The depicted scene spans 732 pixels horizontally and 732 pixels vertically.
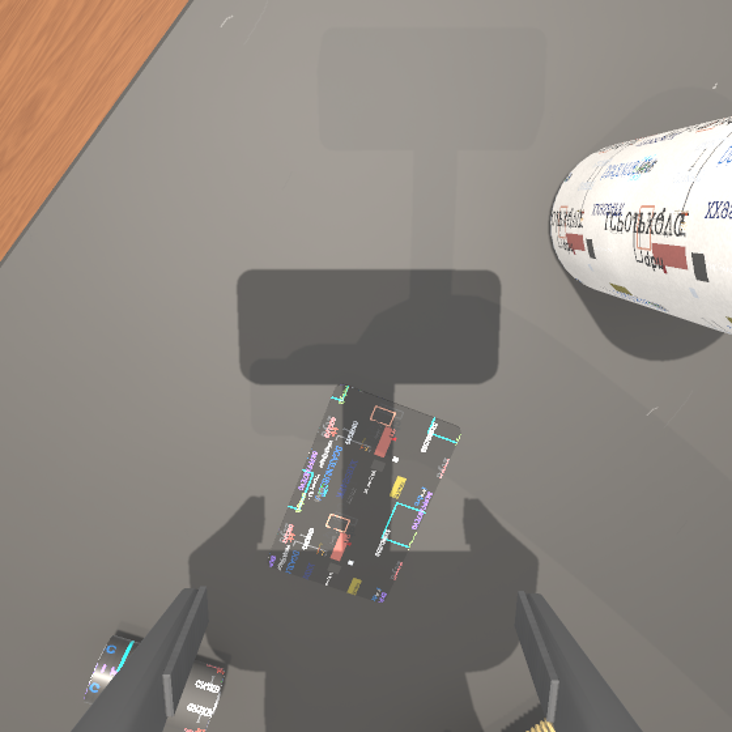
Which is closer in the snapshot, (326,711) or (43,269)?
(43,269)

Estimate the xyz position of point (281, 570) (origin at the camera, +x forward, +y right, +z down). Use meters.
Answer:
(0.260, -0.036, 0.086)

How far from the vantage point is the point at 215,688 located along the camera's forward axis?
0.25m

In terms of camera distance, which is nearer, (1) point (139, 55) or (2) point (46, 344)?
(2) point (46, 344)

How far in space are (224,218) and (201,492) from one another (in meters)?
0.11

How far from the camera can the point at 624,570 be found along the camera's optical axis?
0.872ft

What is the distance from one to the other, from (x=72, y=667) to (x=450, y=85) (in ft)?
0.94

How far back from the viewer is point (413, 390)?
24.3 cm

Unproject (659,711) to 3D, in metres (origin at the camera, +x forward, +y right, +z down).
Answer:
(0.285, 0.136, 0.160)

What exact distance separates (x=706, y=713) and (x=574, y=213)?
24.4 centimetres

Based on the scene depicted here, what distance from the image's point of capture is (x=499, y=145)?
0.22 meters

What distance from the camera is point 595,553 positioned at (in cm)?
26.3

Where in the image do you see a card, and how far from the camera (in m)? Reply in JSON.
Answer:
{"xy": [362, 493], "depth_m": 0.253}

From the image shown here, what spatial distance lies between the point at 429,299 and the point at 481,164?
5.2 centimetres

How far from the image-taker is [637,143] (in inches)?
7.29

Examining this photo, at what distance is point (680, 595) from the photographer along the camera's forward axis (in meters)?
0.27

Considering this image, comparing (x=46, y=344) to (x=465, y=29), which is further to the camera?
(x=46, y=344)

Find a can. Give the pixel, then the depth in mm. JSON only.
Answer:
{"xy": [654, 222], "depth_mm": 148}

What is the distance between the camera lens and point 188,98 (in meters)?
0.21
